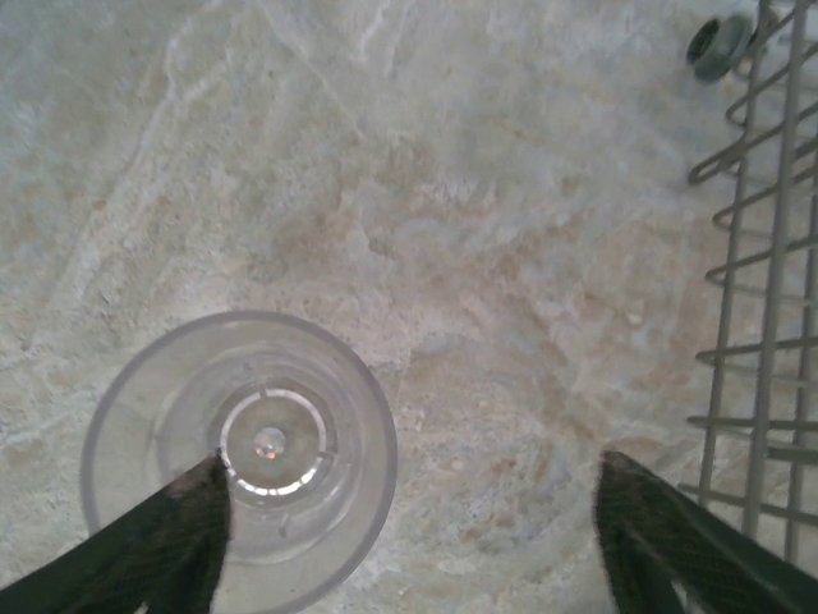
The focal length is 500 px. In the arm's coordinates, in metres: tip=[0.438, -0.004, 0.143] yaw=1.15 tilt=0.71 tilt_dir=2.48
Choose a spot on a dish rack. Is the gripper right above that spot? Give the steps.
Dish rack: at (764, 438)
Going straight down, the gripper lands at: (353, 445)
Offset right in the image ≈ 0.138 m
Offset up in the image ≈ 0.004 m
Image right, in the arm's axes = (cos(yaw), sin(yaw)) = (cos(1.15), sin(1.15)) = (0.408, 0.913)
Image up, in the arm's axes = (-sin(yaw), cos(yaw)) = (-0.913, 0.408)
Move = offset right * image right + offset up * image up = 0.138 * (0.408, 0.913) + 0.004 * (-0.913, 0.408) = (0.053, 0.128) m
Target = tip + move = (0.438, -0.004) + (0.053, 0.128) = (0.491, 0.124) m
Length of the move = sqrt(0.053^2 + 0.128^2) = 0.139 m
Lined up (within 0.02 m)? 0.139 >= 0.02, so no
